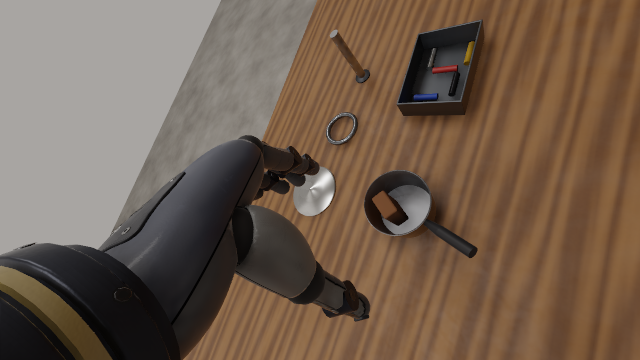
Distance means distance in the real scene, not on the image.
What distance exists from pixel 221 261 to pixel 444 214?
57.8cm

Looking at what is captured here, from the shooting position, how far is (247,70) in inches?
123.77

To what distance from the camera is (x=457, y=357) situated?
0.470 m

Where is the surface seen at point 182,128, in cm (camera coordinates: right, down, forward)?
(-205.2, -76.9, 373.7)

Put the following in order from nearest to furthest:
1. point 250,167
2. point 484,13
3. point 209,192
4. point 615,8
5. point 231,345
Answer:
point 209,192 < point 250,167 < point 615,8 < point 484,13 < point 231,345

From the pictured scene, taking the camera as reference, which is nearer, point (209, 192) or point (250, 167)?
point (209, 192)

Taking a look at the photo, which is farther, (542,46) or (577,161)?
(542,46)

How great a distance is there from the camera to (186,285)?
2.71 inches

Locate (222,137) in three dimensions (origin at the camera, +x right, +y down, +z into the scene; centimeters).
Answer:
(-114.5, -49.9, 294.0)

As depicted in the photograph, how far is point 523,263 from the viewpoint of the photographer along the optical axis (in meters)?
0.461

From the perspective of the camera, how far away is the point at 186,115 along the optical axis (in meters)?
3.818

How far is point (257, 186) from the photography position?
0.119 meters

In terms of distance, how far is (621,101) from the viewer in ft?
1.500

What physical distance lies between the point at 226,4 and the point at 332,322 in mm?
5475

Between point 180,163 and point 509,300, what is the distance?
145.30 inches

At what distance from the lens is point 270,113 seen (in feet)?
8.309

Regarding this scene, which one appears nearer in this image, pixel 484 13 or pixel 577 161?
pixel 577 161

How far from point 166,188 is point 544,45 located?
0.790 m

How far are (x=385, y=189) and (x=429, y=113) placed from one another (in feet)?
0.759

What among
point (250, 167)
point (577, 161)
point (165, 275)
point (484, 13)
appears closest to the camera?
point (165, 275)

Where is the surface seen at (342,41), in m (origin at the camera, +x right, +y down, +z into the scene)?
(0.065, -0.399, 0.721)

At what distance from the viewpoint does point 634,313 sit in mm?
372

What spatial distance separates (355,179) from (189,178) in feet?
2.136
